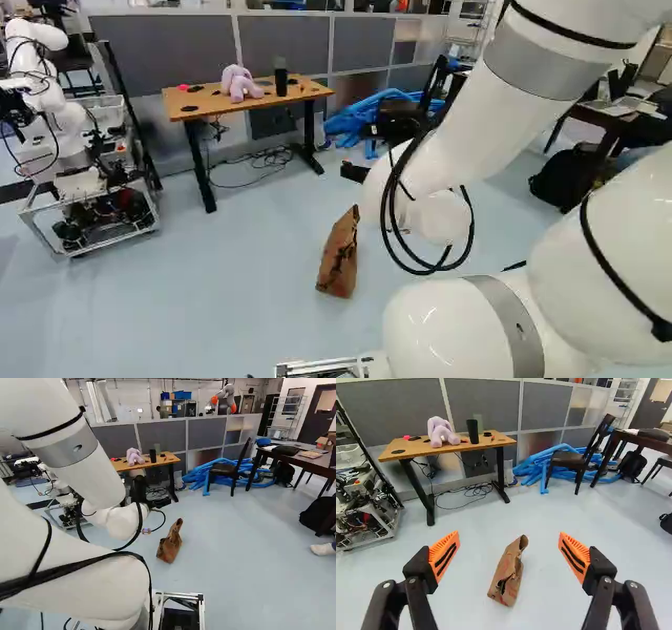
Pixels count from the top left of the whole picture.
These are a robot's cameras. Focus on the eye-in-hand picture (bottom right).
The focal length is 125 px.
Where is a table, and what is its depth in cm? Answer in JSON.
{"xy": [417, 448], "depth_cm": 82.9}
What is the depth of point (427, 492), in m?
1.67
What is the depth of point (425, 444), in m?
0.88
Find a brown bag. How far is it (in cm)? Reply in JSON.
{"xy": [510, 571], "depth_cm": 67.7}
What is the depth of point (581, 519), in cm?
139.1
